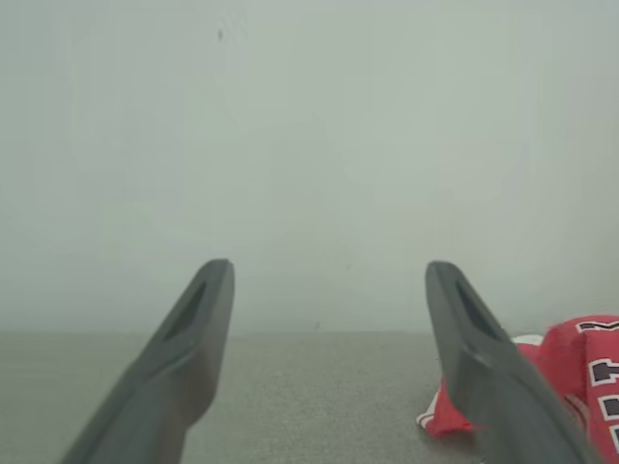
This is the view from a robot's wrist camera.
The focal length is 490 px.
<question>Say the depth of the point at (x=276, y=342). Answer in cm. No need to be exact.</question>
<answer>42</answer>
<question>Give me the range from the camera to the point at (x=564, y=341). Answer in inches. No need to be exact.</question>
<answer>11</answer>
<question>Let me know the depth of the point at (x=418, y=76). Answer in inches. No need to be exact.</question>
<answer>22</answer>
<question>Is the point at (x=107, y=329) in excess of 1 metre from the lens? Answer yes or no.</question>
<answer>no</answer>
